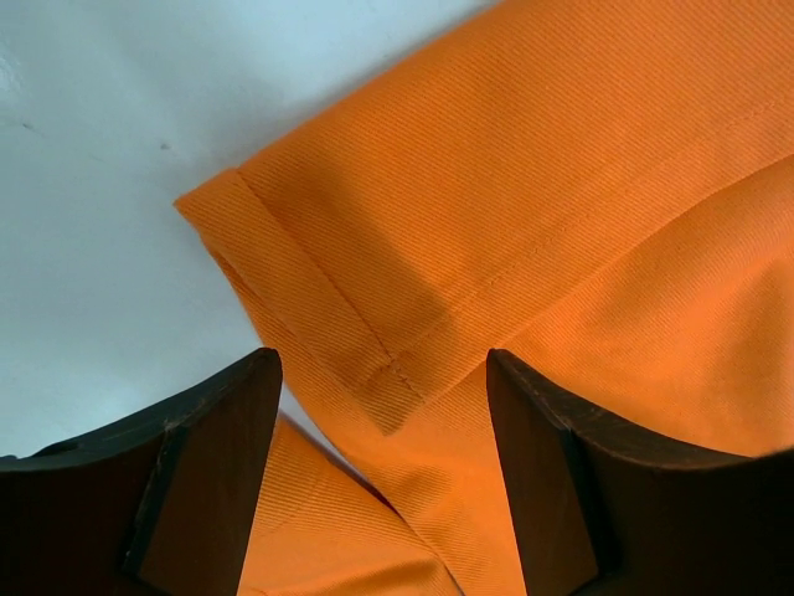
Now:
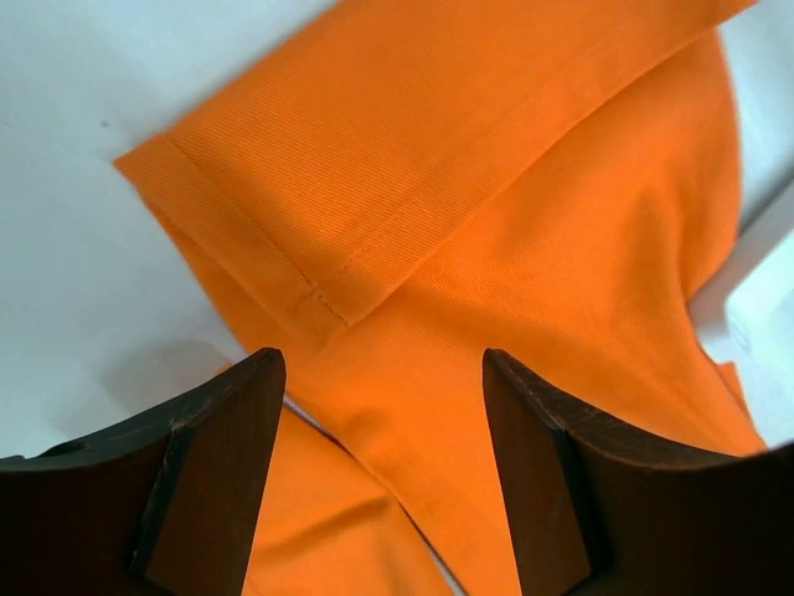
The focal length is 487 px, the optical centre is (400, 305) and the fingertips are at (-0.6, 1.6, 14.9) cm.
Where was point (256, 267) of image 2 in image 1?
[327, 331]
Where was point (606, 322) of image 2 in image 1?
[696, 400]
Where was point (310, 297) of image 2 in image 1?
[387, 369]
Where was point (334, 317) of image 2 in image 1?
[412, 395]
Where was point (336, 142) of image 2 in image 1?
[438, 191]
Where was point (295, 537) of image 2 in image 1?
[332, 588]
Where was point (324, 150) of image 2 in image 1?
[421, 201]
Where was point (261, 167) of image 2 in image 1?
[346, 215]
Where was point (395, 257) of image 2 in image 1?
[485, 327]
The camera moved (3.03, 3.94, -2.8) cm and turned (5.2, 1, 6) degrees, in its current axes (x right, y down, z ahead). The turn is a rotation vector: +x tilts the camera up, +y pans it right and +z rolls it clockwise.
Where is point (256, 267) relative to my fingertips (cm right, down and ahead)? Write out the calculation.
In image 1: (327, 331)
Lens distortion: small
Without the rotation = (327, 331) rotated by (-5.2, -1, -6) degrees = (323, 384)
Shift in y = 384 - 267 = 117 px
Pixels from centre = 384 - 305 = 79 px
Depth = (focal length × move down - pixels from centre × move ahead) / shift = (487 × 3.94 - 79 × (-2.8)) / 117 = (1918.78 - (-221.2)) / 117 = 2139.98 / 117 = 18.3 cm
Right of the camera = (x - centre x) × depth / focal length = (256 - 400) × 18.3 / 487 = -5.4 cm
Down from the camera = (y - centre y) × depth / focal length = (267 - 305) × 18.3 / 487 = -1.4 cm
From the fingertips = (right, down, depth) - fingertips = (-5.4, -1.4, 18.3) - (-0.6, 1.6, 14.9) = (-4.8, -3.0, 3.4) cm
Would the fingertips close on that exact spot? no
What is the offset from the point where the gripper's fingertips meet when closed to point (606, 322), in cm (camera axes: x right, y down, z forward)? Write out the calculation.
In image 1: (696, 400)
Lens distortion: small
Without the rotation = (696, 400) rotated by (-5.2, -1, -6) degrees = (701, 414)
Shift in x = 701 - 606 = 95 px
Pixels from centre = 701 - 400 = 301 px
Depth = (focal length × move right - pixels from centre × move ahead) / shift = (487 × 3.03 - 301 × (-2.8)) / 95 = (1475.61 - (-842.8)) / 95 = 2318.41 / 95 = 24.4 cm
Right of the camera = (x - centre x) × depth / focal length = (606 - 400) × 24.4 / 487 = 10.3 cm
Down from the camera = (y - centre y) × depth / focal length = (322 - 305) × 24.4 / 487 = 0.9 cm
From the fingertips = (right, down, depth) - fingertips = (10.3, 0.9, 24.4) - (-0.6, 1.6, 14.9) = (10.9, -0.7, 9.5) cm
Would the fingertips close on that exact spot? no
